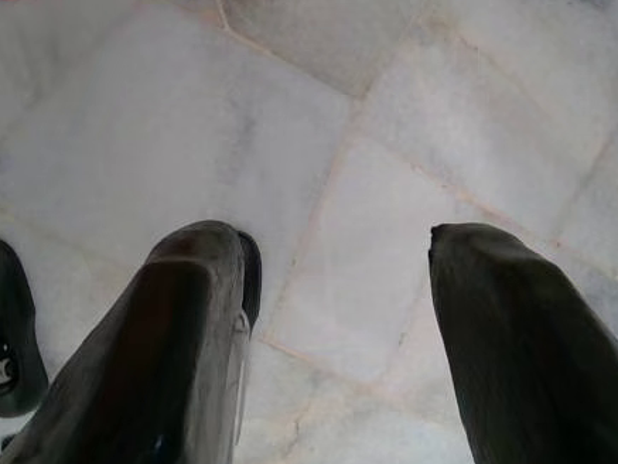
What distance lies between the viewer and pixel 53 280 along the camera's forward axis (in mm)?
632

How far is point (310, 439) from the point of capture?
66.8 centimetres

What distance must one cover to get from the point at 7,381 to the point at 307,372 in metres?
0.318

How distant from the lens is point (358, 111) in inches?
25.04

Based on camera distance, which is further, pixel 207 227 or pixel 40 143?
pixel 40 143

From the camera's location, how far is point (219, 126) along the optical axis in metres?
0.628

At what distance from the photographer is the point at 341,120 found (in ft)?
2.085

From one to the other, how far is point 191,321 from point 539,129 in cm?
66.4

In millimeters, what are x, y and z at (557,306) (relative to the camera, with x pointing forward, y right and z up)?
(67, 29, -9)

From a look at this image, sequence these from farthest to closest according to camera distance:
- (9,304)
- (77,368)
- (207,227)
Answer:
(9,304) → (207,227) → (77,368)

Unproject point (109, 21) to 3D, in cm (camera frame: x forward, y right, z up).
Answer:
(60.9, -22.0, 23.1)

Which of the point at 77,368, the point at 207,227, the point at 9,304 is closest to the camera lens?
the point at 77,368

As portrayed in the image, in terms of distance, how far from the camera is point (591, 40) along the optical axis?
2.128ft

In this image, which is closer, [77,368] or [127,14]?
[77,368]

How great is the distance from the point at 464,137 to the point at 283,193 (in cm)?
21.8

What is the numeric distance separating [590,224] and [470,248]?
2.167 ft

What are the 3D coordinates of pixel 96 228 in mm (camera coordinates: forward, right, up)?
(630, -236, 5)

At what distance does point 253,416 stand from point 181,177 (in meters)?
0.285

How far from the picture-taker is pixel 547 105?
65.2cm

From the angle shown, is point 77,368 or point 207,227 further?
point 207,227

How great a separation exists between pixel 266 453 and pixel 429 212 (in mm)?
334

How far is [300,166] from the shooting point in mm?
637

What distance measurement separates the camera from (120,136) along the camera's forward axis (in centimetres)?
62.2
